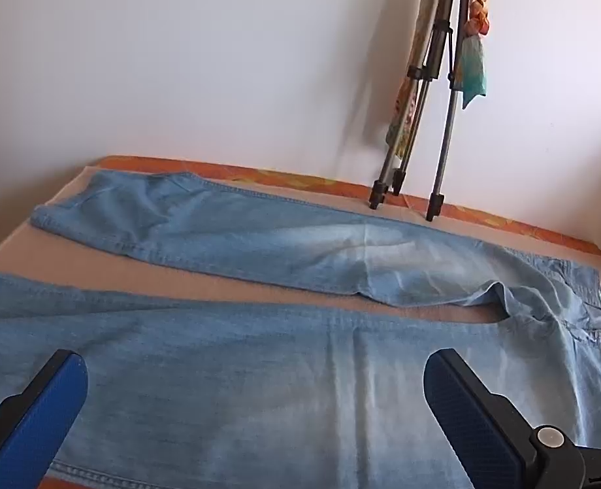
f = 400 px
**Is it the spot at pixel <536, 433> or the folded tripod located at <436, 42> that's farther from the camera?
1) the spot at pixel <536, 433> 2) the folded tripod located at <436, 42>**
2) the folded tripod located at <436, 42>

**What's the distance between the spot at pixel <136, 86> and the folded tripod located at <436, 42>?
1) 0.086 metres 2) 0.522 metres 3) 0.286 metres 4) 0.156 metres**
2) 0.522 metres

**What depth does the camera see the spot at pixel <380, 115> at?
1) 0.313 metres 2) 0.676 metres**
2) 0.676 metres

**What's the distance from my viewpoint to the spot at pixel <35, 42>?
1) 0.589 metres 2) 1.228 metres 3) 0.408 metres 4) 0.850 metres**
1) 0.589 metres

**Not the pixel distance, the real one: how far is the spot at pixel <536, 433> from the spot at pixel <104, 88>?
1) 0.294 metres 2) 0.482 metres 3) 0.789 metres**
3) 0.789 metres

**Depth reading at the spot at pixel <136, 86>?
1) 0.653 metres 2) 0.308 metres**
1) 0.653 metres

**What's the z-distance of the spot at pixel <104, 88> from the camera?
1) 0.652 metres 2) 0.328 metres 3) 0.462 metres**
1) 0.652 metres

